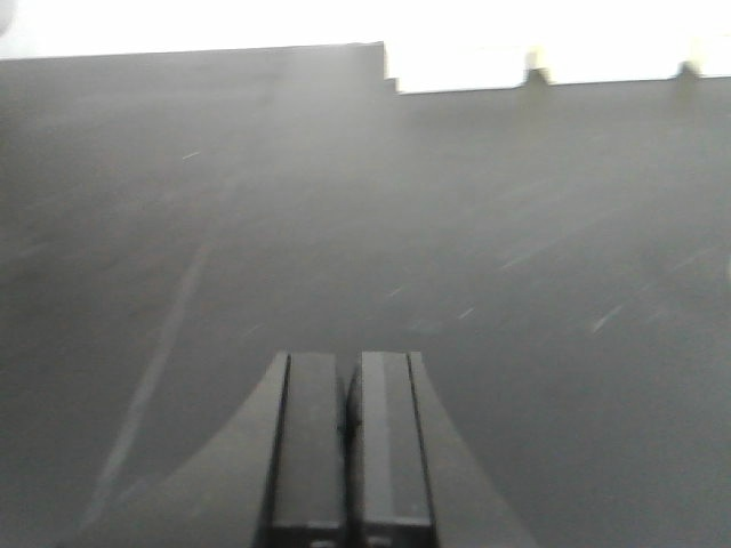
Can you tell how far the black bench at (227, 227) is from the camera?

approximately 16.3 in

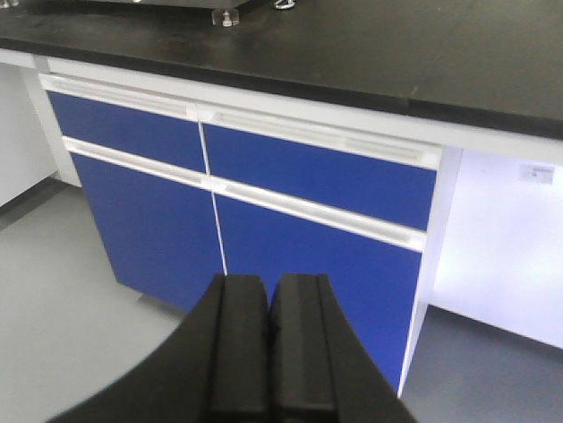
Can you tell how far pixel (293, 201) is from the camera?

approximately 30.0 in

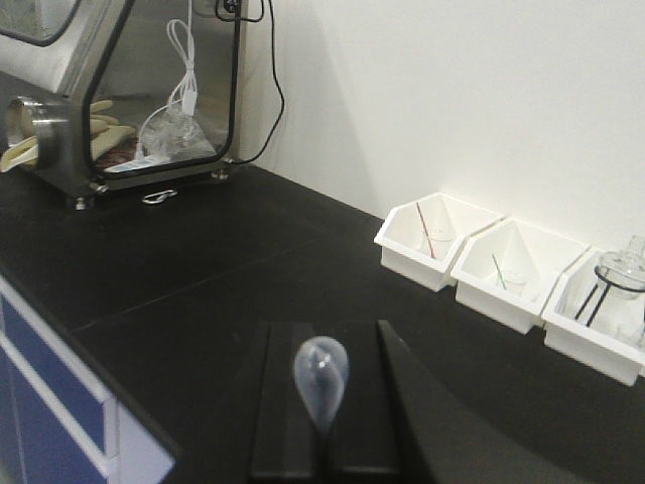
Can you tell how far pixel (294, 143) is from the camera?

approximately 52.6 in

